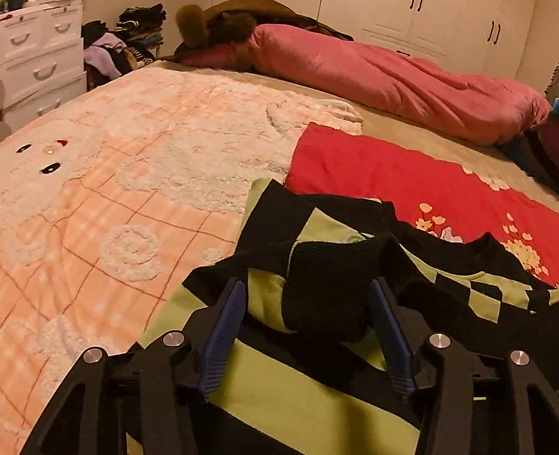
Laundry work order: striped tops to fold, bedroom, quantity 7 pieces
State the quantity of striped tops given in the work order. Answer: 7 pieces
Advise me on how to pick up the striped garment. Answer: Pinch a raised fold of the fabric between the fingers and lift it slowly, so the bedding underneath isn't caught too.
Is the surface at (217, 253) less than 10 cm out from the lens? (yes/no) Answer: no
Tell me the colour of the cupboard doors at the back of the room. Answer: The cupboard doors are white.
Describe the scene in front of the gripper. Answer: A black and yellow-green striped garment lies on a bed, just beyond the gripper's fingers. The bed also has a peach cover with a raised pattern, a red fabric with flowers and a bunched-up pink bundle. White drawers, a pile of clothes and white cupboards stand in the background.
